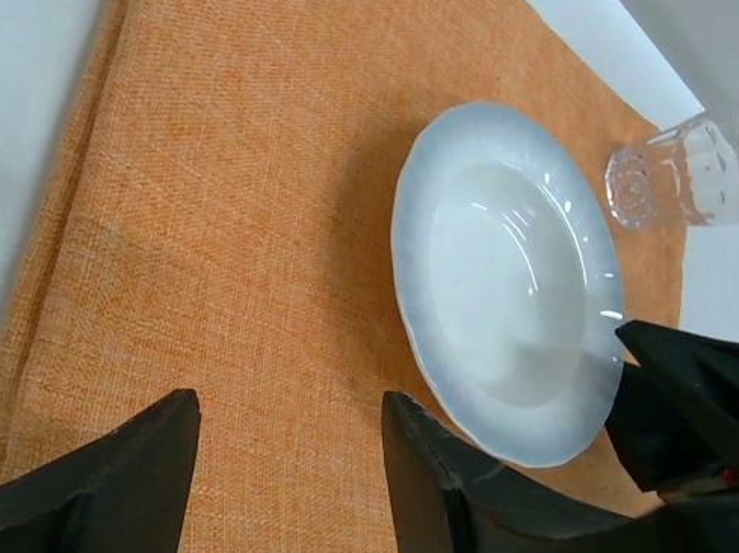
Operator: Would pulling the cup to the left bring it closer to the centre of the photo?
Robot: Yes
Operator: Would a sideways shift to the camera's left take the gripper toward or away from the cup?
Robot: Away from
